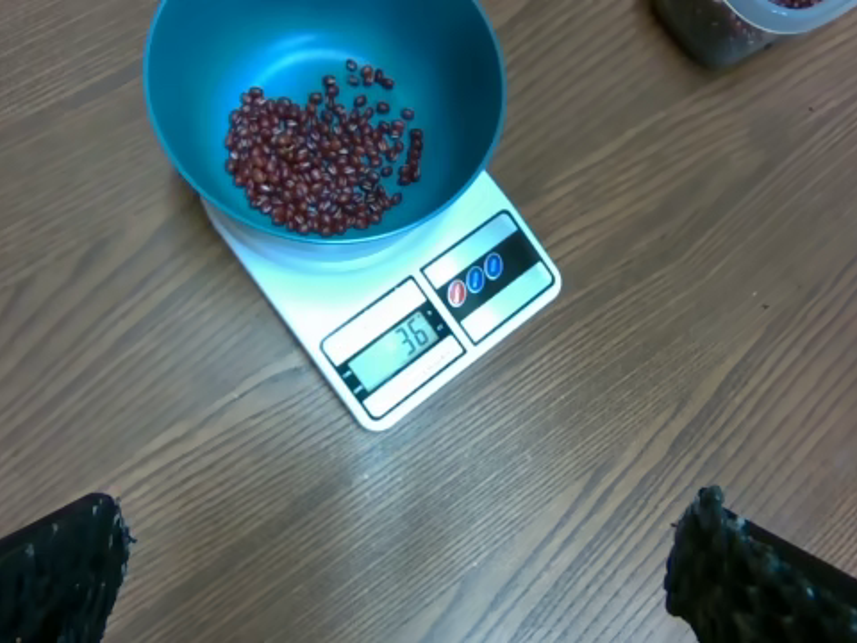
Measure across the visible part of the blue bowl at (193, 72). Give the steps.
Real size ≈ 15.9 cm
Edges: (152, 121), (504, 121)
Size in the image = 504 − 152 = 352 px
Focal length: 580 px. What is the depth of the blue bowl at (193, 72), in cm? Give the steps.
Distance = focal length × real size / size in the image = 580 × 15.9 / 352 = 26.2 cm
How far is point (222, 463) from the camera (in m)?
0.321
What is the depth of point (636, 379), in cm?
36.5
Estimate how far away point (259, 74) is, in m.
0.323
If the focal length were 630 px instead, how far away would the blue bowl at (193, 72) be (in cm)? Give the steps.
Distance = focal length × real size / size in the image = 630 × 15.9 / 352 = 28.5 cm
